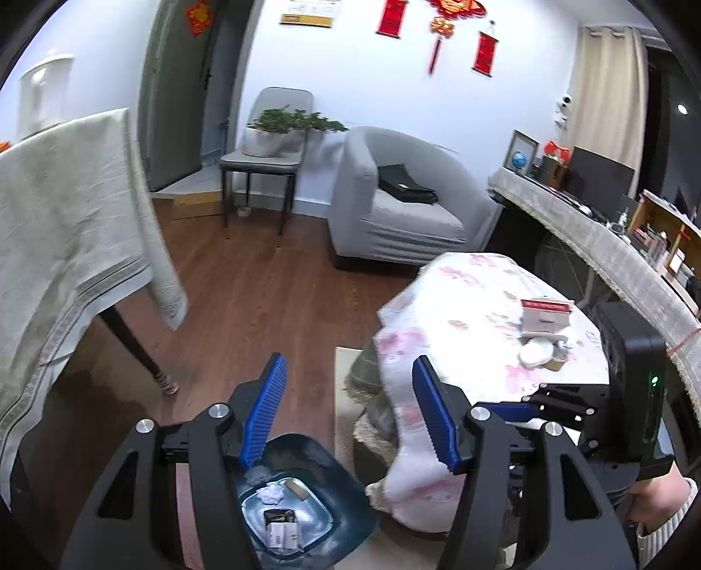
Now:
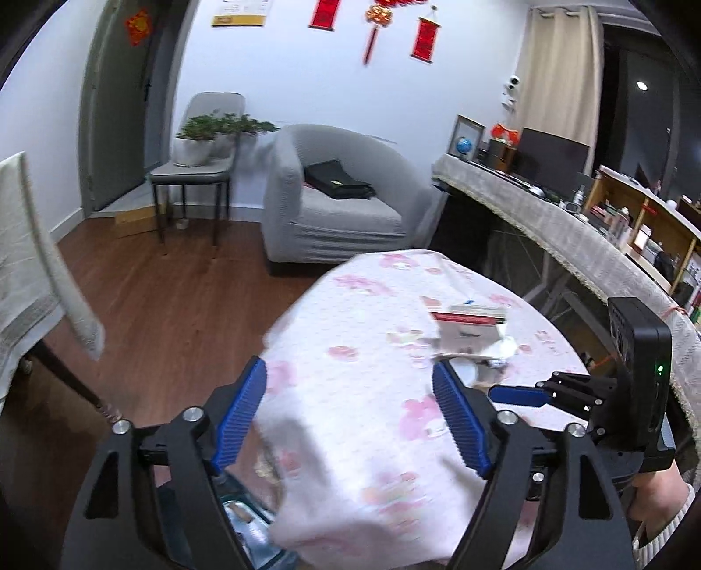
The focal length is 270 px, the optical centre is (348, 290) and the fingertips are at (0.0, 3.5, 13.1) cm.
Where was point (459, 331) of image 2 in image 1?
[538, 317]
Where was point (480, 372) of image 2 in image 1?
[554, 350]
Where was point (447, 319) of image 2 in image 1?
[532, 306]
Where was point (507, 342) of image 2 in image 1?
[572, 330]
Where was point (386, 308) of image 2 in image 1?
[480, 296]
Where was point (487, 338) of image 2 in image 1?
[560, 324]
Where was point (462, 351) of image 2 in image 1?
[543, 332]
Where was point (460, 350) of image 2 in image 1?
[541, 331]
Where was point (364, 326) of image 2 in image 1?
[468, 307]
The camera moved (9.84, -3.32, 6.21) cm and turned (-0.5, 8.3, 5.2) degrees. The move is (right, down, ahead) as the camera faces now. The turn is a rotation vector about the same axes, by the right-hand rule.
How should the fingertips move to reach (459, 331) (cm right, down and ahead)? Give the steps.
Same point in image 1: (538, 317)
Lens distortion: significant, but it mostly cancels in the depth
With the camera's turn undone = (538, 317) rotated by (0.5, -8.3, -5.2) degrees = (486, 298)
Shift in y = 298 - 331 = -33 px
Pixels from centre = 298 - 290 = 8 px
Depth = (focal length * move down - pixels from centre * move ahead) / shift = (270 * (-3.32) - 8 * 6.21) / (-33) = (-896.4 - 49.68) / (-33) = -946.08 / (-33) = 28.7 cm
Right of the camera ~ 12.7 cm
Down from the camera ~ 4.6 cm
Offset = (right, down, depth) - fingertips = (12.7, 4.6, 28.7) - (0.0, 3.5, 13.1) = (12.7, 1.1, 15.6) cm
Between the fingers? no
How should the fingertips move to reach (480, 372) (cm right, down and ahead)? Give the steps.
Same point in image 1: (554, 350)
Lens distortion: significant, but it mostly cancels in the depth
With the camera's turn undone = (554, 350) rotated by (0.5, -8.3, -5.2) degrees = (502, 327)
Shift in y = 327 - 372 = -45 px
Pixels from centre = 327 - 290 = 37 px
Depth = (focal length * move down - pixels from centre * move ahead) / shift = (270 * (-3.32) - 37 * 6.21) / (-45) = (-896.4 - 229.77) / (-45) = -1126.17 / (-45) = 25.0 cm
Right of the camera ~ 13.8 cm
Down from the camera ~ 8.6 cm
Offset = (right, down, depth) - fingertips = (13.8, 8.6, 25.0) - (0.0, 3.5, 13.1) = (13.8, 5.1, 11.9) cm
Between the fingers? no
